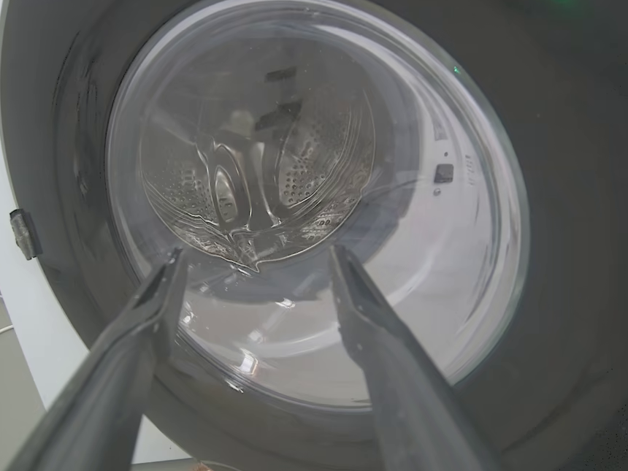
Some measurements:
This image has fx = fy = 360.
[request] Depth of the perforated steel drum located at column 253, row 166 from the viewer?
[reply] about 414 mm
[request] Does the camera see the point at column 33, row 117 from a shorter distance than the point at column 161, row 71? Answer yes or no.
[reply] yes
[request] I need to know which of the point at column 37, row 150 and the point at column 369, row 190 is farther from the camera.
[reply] the point at column 369, row 190
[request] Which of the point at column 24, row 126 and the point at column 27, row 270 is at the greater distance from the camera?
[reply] the point at column 27, row 270
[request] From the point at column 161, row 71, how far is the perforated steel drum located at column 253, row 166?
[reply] about 141 mm
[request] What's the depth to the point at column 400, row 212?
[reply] about 455 mm
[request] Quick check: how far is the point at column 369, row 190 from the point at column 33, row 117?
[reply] about 355 mm
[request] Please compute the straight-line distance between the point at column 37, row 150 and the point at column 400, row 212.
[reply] about 388 mm
